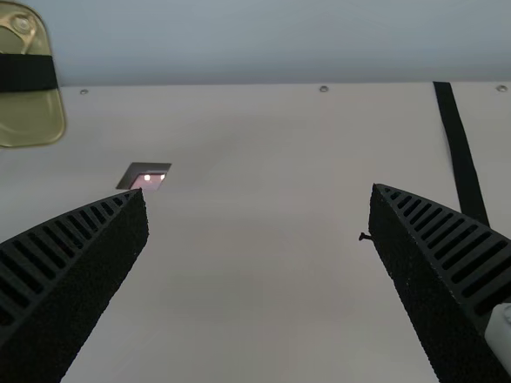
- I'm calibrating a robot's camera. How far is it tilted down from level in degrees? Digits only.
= 47
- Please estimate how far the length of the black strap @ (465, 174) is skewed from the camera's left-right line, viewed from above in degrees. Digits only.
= 78
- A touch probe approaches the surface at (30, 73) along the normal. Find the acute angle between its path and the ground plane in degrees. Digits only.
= 24
